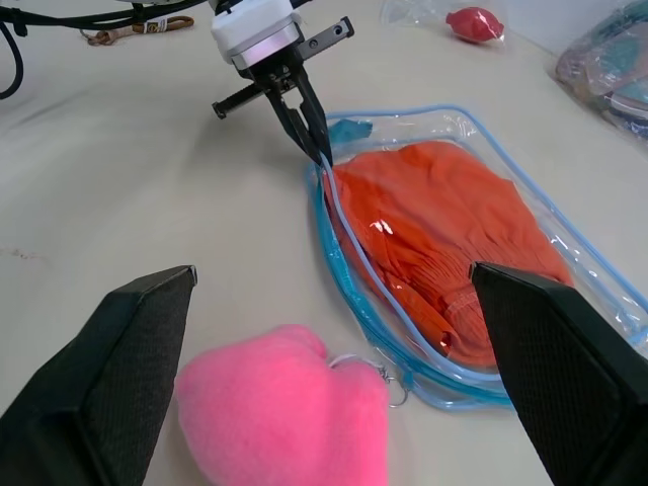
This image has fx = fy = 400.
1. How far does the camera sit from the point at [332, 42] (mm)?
282 mm.
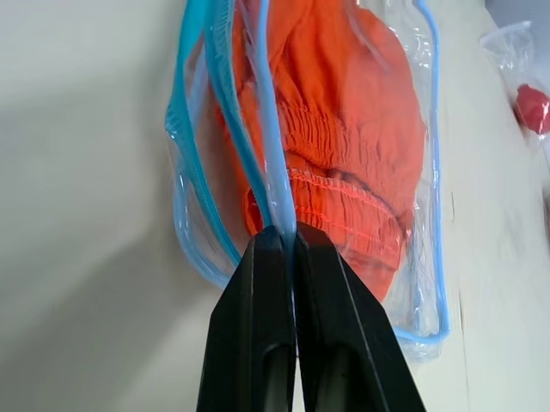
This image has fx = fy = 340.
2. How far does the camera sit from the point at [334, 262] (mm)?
73 mm.
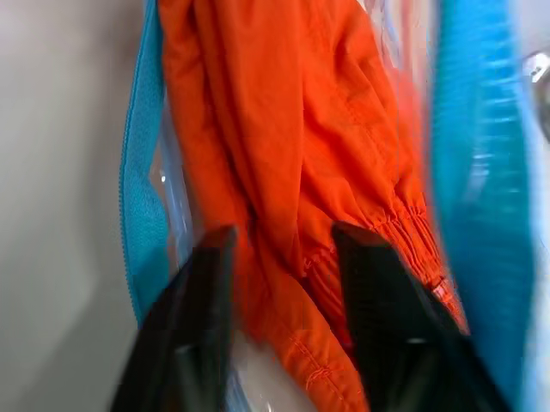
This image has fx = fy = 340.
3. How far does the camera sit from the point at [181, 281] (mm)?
70 mm.
